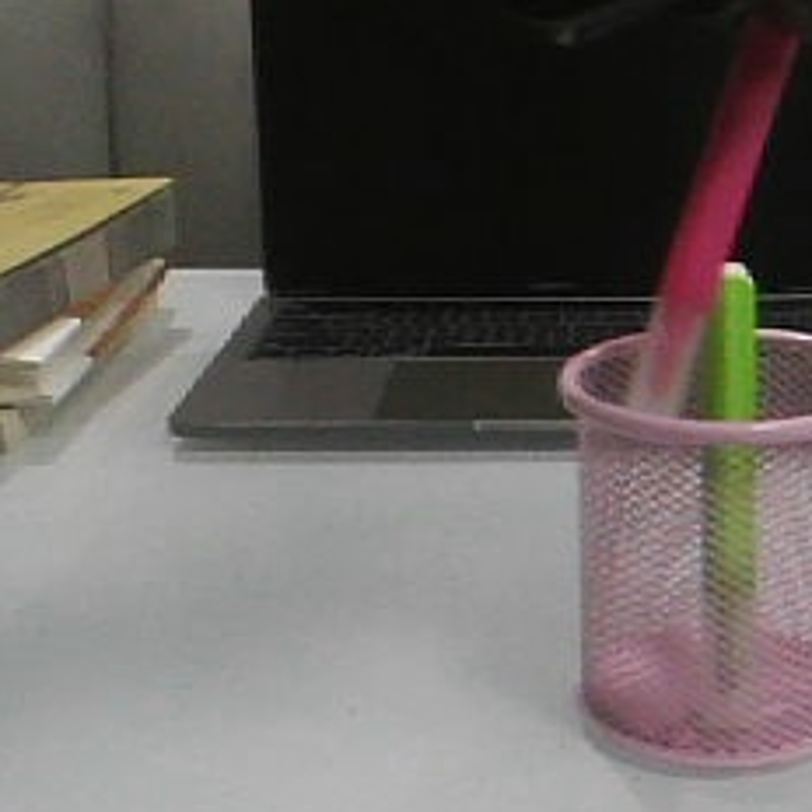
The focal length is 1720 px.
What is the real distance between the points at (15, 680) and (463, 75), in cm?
46.0
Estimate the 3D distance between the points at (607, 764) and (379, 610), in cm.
12.8
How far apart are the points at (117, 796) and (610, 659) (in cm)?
13.6
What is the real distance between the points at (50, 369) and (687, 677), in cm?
38.0
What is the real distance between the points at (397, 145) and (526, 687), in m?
0.45
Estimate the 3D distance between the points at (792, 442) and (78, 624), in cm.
25.8
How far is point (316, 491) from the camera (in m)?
0.66
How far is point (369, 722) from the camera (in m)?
0.50
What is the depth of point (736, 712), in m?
0.45
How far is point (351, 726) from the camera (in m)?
0.49
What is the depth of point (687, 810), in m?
0.45
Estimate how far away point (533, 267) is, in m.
0.88
